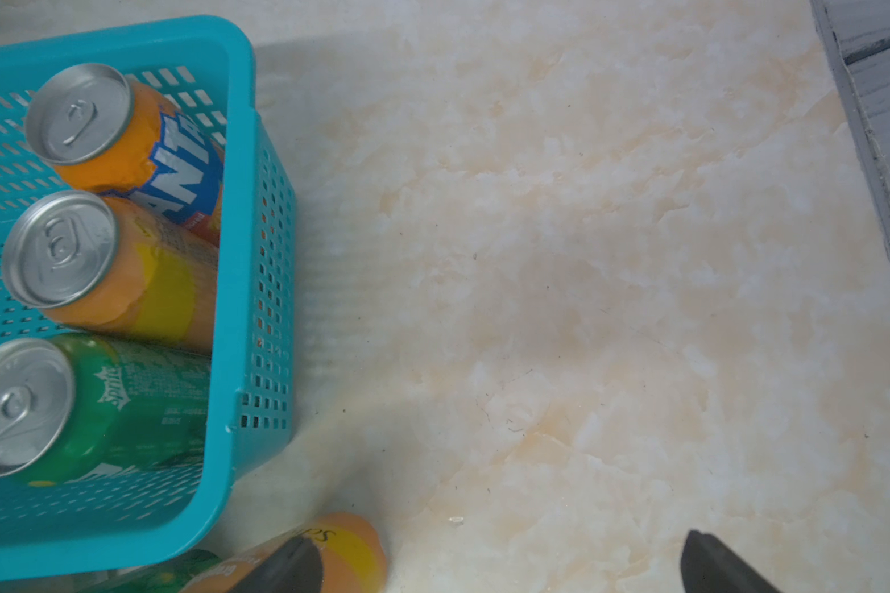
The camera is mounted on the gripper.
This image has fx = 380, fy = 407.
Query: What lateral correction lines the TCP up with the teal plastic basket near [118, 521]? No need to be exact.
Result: 18 centimetres left
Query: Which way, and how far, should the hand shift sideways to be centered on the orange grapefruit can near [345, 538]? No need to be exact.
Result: 9 centimetres left
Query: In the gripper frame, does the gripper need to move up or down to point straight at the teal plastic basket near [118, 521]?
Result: down
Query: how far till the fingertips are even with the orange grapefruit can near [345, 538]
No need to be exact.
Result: 8 centimetres
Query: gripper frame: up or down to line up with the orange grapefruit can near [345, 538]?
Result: down
